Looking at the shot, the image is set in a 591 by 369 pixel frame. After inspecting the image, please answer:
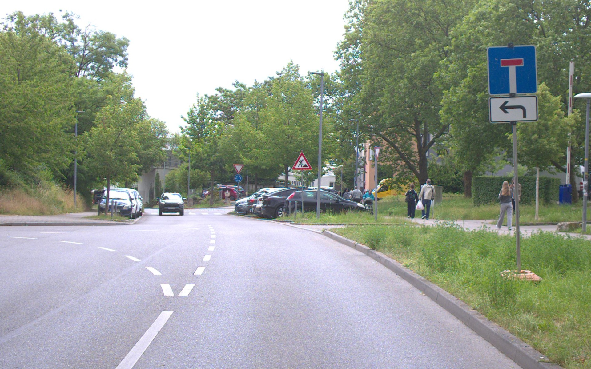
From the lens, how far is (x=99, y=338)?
31.5 feet

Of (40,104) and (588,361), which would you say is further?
(40,104)

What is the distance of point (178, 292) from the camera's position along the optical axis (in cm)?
1341

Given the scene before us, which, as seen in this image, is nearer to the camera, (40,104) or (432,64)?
(40,104)

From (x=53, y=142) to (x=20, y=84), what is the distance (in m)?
3.01

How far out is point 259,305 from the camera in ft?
40.0

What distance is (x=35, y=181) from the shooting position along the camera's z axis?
172ft

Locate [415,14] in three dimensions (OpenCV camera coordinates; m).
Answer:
(8.05, -10.94, 69.72)

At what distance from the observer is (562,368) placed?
25.3ft

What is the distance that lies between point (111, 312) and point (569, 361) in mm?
5439

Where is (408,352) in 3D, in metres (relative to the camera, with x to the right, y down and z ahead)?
(0.99, 1.47, 9.07)

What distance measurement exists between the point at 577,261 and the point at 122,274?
6633mm

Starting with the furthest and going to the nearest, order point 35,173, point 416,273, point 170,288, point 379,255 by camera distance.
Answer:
point 35,173
point 379,255
point 416,273
point 170,288

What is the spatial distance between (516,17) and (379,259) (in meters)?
34.4

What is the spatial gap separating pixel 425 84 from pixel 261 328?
5920 centimetres

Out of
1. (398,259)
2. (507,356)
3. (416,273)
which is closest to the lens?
(507,356)

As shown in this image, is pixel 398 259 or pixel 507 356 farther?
pixel 398 259

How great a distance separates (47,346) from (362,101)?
69916 millimetres

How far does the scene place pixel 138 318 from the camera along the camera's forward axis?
1100 cm

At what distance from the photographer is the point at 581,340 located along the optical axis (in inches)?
352

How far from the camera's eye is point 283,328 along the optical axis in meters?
10.4

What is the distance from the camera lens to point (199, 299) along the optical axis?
1263 centimetres

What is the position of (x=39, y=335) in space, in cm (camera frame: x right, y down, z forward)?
(-237, 143, 981)
